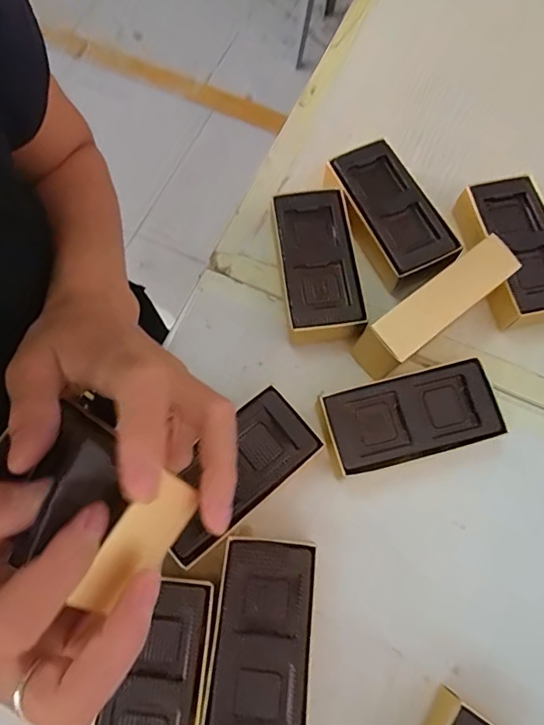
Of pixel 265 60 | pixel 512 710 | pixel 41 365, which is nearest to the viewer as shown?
pixel 41 365

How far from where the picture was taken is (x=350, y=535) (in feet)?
1.033

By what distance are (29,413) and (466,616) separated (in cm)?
28.9

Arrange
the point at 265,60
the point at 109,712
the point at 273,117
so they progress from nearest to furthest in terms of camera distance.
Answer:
the point at 109,712 < the point at 273,117 < the point at 265,60

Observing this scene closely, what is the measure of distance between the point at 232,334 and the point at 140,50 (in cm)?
156.1

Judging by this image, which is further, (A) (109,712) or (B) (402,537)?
(B) (402,537)

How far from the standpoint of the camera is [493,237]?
32.2 cm

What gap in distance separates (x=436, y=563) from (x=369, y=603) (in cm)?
5.1

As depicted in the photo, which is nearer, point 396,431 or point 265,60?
point 396,431

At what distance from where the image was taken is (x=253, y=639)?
26.8 cm

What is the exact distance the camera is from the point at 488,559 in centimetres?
31.2

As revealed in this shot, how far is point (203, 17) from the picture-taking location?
168.3 centimetres

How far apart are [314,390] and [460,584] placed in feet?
0.523

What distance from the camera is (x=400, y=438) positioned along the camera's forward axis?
0.306m

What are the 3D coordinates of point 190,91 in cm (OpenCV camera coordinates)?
(-25.7, -85.8, 148.3)

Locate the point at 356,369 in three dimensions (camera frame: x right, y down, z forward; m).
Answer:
(0.062, 0.005, 0.346)

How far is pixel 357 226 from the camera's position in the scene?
35.7 centimetres

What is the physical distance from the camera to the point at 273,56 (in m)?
1.592

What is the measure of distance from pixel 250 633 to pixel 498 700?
0.524 feet

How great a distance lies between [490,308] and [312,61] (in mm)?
1514

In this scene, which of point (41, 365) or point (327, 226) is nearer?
point (41, 365)

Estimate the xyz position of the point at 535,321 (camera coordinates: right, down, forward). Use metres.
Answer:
(0.203, -0.031, 0.362)

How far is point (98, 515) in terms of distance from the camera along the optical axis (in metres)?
0.166
